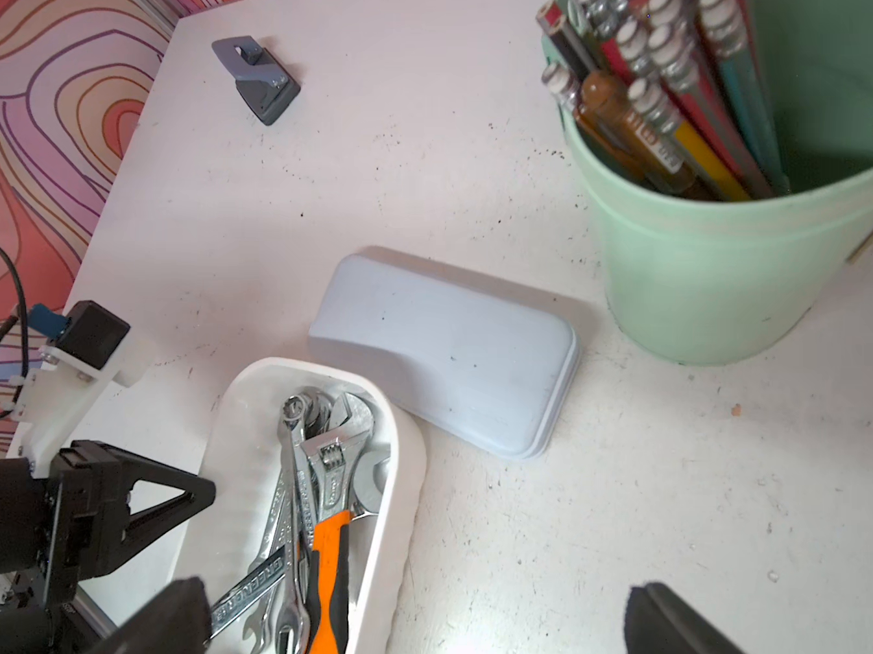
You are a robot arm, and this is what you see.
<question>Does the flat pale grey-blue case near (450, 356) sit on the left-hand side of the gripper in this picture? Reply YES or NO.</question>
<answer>NO.</answer>
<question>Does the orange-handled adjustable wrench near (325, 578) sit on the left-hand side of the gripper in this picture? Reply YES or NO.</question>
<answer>YES.</answer>
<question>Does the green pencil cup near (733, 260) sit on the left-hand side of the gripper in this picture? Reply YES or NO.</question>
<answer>NO.</answer>
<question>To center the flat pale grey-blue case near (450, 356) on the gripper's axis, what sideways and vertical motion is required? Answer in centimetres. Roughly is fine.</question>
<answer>Right: 1 cm, then down: 4 cm.</answer>
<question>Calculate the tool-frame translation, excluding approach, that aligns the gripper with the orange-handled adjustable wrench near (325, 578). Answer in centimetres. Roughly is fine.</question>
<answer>Left: 7 cm, then down: 16 cm.</answer>
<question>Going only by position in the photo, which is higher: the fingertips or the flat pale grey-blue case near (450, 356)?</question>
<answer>The flat pale grey-blue case near (450, 356).</answer>
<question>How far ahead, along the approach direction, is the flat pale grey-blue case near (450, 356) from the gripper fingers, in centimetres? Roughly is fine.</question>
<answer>Approx. 21 cm.</answer>
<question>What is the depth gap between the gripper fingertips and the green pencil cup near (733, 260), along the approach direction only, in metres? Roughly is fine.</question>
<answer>Approx. 0.08 m.</answer>
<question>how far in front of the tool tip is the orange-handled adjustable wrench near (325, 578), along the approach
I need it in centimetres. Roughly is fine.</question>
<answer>Approx. 14 cm.</answer>
